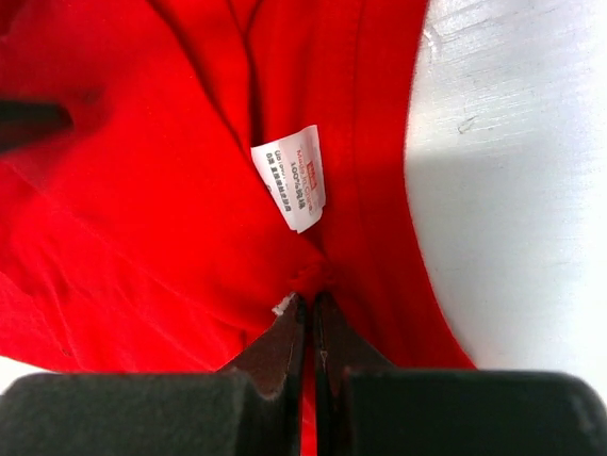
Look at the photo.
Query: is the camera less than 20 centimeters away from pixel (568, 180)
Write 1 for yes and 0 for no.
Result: 1
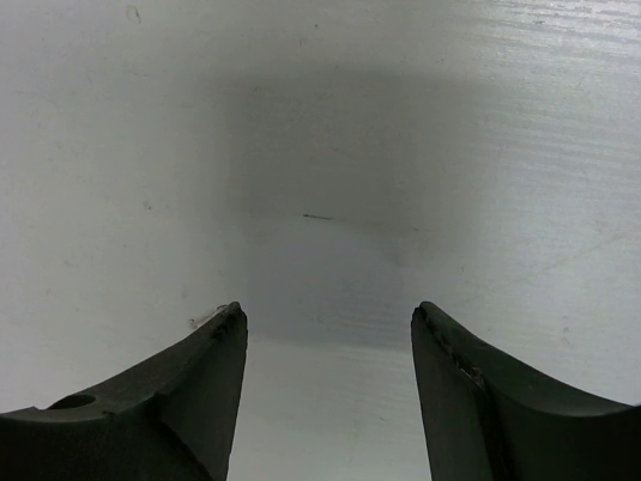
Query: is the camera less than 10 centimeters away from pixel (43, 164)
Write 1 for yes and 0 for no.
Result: 0
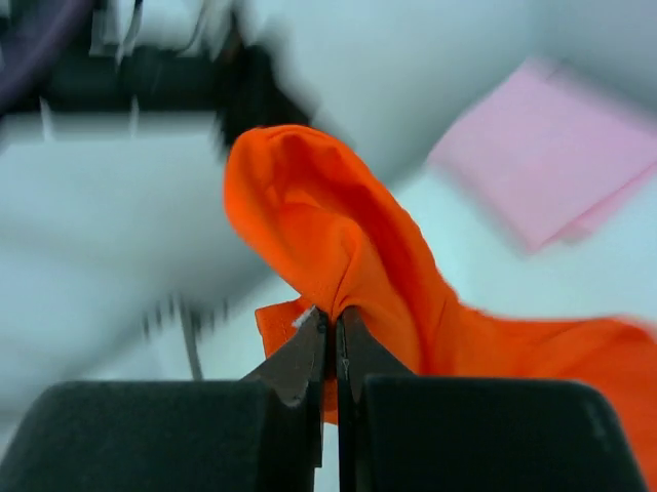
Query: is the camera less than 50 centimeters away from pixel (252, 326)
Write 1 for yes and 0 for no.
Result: 0
